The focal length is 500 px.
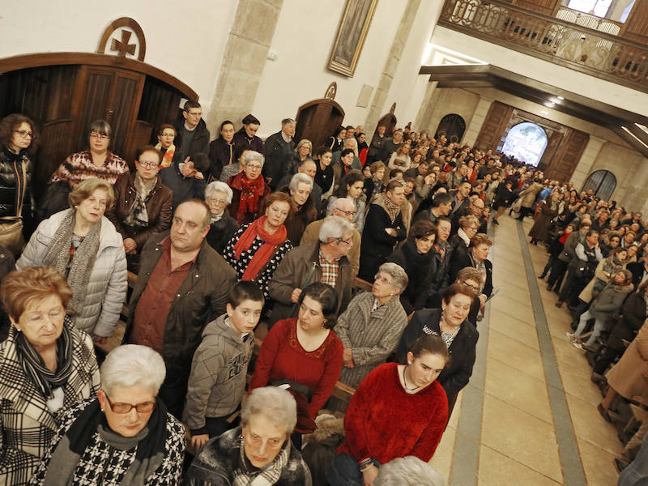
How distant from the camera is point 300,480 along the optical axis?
7.92 feet

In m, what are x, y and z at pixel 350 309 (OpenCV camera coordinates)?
(0.21, 0.53, 3.93)

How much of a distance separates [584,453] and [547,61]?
48.6ft

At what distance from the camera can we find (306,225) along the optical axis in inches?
206

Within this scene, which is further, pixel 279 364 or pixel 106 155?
pixel 106 155

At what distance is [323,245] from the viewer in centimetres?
397

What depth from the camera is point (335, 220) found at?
3.90m

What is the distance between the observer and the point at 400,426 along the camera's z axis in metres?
3.01

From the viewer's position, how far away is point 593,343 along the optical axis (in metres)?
8.76

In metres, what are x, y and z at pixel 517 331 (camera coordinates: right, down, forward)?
(3.40, 1.56, 8.83)

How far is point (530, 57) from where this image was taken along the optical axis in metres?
17.1

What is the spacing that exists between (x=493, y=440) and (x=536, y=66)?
1519 centimetres

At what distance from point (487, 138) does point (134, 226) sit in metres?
26.3

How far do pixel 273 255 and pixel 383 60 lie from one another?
1168 cm

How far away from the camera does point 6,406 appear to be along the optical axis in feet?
7.49

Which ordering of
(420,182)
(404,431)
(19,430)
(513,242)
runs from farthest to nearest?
(513,242) → (420,182) → (404,431) → (19,430)

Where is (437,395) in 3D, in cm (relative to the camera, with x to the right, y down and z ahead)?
(69, 92, 303)

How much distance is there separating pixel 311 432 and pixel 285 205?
70.3 inches

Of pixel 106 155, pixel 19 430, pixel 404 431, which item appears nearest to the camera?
pixel 19 430

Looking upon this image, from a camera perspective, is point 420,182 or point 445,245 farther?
point 420,182

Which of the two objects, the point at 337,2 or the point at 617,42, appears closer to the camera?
the point at 337,2

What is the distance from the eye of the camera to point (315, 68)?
9921mm

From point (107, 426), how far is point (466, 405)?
4778 mm
